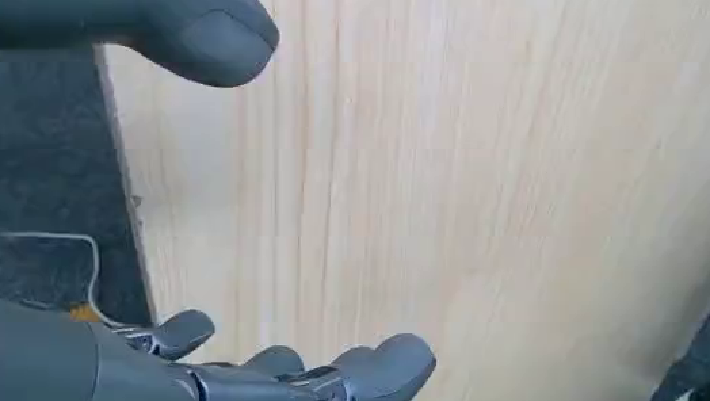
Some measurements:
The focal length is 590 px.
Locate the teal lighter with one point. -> I'd need a view that shows the teal lighter, and this one doesn't.
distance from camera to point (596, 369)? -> Point (596, 369) sits about 58.6 centimeters away.
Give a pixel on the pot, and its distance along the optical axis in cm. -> I can't see the pot here.
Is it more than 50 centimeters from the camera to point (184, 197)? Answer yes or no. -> No
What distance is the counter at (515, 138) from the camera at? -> Close to 31.5 centimeters.
